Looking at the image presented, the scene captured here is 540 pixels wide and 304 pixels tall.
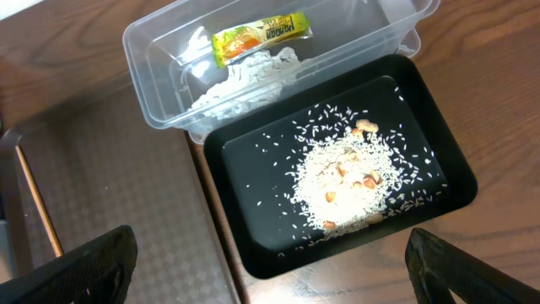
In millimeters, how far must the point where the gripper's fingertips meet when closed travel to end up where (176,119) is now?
217

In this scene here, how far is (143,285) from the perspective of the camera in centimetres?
37.0

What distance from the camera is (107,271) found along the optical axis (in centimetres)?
8.4

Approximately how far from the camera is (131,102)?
1.348 feet

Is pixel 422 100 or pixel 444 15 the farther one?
pixel 444 15

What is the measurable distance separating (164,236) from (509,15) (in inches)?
20.99

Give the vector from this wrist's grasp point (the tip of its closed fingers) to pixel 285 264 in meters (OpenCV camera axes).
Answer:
(0.023, 0.106, 0.244)

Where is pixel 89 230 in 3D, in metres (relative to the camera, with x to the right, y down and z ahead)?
(-0.258, 0.115, 0.393)

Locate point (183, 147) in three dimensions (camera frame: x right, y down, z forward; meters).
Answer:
(-0.119, -0.005, 0.387)

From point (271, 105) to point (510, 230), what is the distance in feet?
1.03

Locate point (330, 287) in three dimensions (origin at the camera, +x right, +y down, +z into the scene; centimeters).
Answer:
(7.7, 16.7, 33.2)

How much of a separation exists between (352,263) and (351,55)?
242 millimetres

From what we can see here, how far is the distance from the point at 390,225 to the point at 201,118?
255mm

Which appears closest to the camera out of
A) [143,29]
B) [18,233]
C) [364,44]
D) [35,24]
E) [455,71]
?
[364,44]

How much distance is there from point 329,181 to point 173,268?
0.24m

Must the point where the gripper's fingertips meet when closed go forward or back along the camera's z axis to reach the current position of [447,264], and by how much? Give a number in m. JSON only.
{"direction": "back", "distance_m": 0.025}

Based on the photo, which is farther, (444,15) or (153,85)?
(444,15)

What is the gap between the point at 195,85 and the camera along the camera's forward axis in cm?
38.2

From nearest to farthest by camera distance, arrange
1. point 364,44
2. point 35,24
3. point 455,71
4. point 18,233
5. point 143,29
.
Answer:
1. point 364,44
2. point 143,29
3. point 455,71
4. point 18,233
5. point 35,24

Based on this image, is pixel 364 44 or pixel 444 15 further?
pixel 444 15

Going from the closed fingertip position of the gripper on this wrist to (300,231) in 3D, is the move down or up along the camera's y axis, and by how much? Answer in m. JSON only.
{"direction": "down", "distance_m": 0.067}

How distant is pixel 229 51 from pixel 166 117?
0.13m

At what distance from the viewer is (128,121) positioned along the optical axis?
40.7 centimetres

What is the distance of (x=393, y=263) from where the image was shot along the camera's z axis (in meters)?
0.33

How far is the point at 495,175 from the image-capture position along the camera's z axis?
1.052 feet

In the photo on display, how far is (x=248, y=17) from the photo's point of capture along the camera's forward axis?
360 millimetres

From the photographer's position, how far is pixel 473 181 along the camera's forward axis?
11.63 inches
